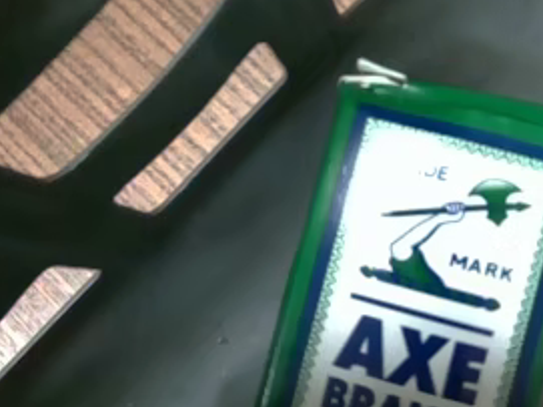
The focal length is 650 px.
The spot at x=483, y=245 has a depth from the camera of 7.2cm.
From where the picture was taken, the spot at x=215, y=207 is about 10.6cm away.
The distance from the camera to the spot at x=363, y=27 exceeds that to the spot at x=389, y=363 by 2.8cm.
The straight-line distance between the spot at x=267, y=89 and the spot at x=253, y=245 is 2.6cm.
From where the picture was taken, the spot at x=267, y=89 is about 9.6cm away.
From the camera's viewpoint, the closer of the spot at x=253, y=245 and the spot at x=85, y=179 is the spot at x=85, y=179.
